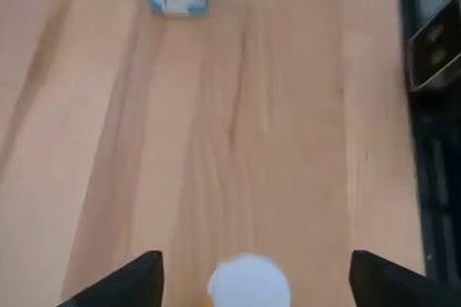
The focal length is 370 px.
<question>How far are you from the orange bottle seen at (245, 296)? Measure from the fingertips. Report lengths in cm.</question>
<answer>Roughly 1.3 centimeters</answer>
